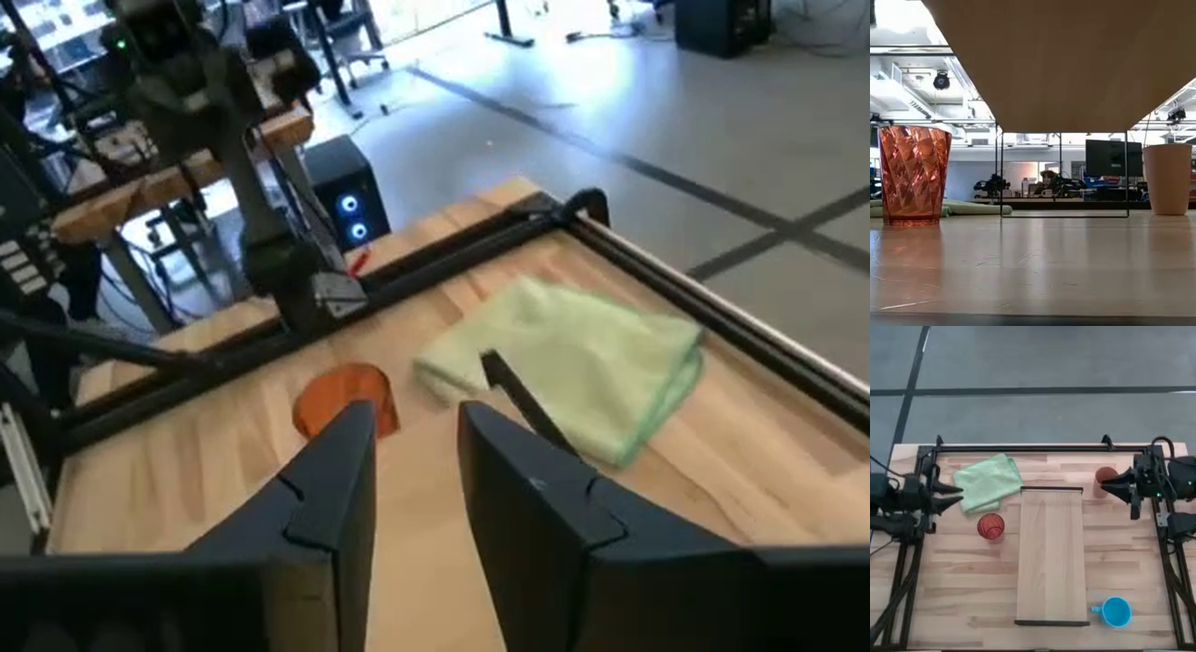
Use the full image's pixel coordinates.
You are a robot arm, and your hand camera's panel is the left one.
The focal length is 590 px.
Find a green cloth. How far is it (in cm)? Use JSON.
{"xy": [568, 370], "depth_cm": 59.1}
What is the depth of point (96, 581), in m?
0.034
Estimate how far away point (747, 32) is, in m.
3.253
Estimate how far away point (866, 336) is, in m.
1.630
